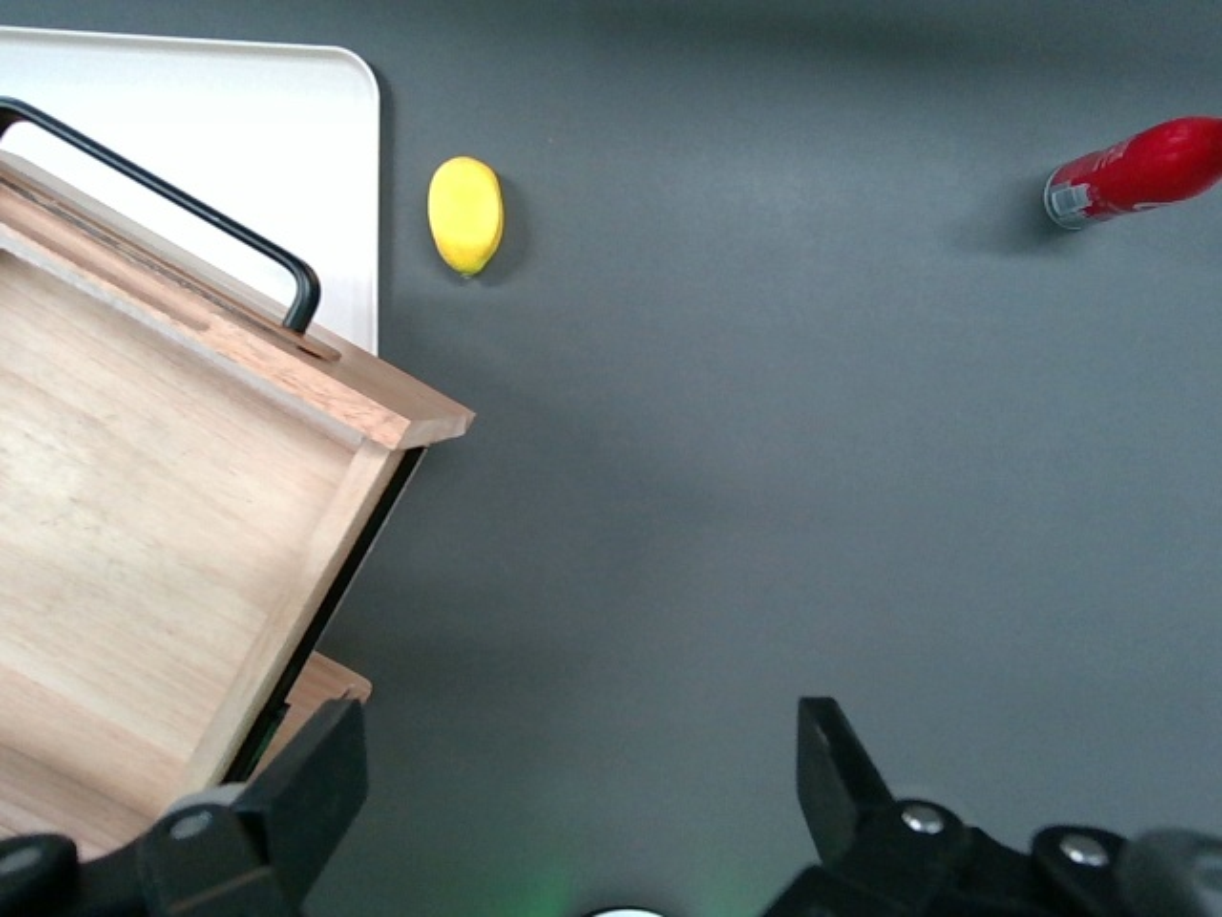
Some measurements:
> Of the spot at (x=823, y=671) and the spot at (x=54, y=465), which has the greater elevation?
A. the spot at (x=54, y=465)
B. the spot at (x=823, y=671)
A.
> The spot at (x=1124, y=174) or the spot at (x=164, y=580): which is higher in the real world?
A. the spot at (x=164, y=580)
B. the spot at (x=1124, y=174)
A.
